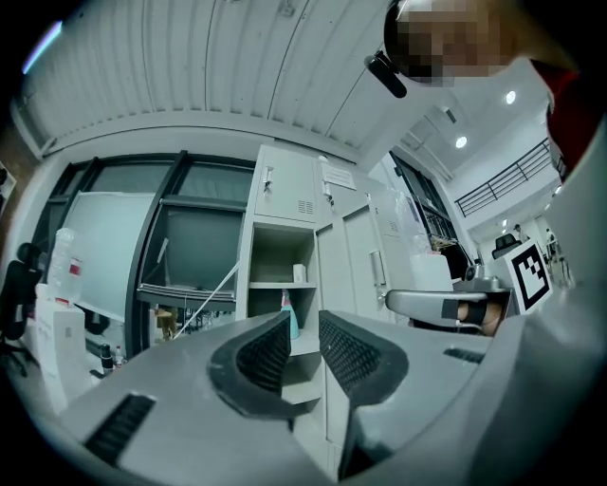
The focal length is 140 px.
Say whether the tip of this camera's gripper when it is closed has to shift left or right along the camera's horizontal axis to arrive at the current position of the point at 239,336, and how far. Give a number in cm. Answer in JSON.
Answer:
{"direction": "left", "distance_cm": 4.5}

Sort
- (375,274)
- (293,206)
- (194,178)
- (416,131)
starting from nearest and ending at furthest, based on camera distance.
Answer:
1. (375,274)
2. (293,206)
3. (194,178)
4. (416,131)

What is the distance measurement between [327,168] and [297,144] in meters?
1.079

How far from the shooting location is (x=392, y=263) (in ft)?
2.271

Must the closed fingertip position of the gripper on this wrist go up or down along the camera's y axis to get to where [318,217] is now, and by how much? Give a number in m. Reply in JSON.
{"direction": "up", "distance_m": 0.161}

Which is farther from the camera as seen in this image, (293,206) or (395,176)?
(395,176)

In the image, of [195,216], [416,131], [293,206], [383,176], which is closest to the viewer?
[293,206]

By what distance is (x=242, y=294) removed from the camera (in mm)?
407

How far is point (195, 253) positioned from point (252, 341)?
1.472m

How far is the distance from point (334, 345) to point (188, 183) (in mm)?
2012

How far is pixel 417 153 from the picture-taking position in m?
3.627

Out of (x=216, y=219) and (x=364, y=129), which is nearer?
(x=216, y=219)

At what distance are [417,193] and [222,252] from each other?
192.51 inches

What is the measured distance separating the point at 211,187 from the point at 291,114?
1.252m

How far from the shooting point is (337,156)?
169.5cm

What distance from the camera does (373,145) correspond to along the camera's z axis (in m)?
1.493

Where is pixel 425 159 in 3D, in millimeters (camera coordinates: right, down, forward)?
(4298, -2937, 3788)

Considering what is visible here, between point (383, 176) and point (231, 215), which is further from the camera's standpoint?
point (383, 176)

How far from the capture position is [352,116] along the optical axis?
1.326 meters

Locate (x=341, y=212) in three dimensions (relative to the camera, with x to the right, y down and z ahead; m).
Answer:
(0.184, -0.149, 0.687)

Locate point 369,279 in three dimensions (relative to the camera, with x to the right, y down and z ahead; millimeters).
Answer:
(181, 105, 374)

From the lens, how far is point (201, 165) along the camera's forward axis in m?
1.445

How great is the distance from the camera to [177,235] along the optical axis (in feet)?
3.647

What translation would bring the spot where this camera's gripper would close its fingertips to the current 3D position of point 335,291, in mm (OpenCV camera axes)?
(93, 111, 344)

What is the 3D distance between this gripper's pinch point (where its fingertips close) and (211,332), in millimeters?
76

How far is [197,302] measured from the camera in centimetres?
87.8

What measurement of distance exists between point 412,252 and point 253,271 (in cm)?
104.5
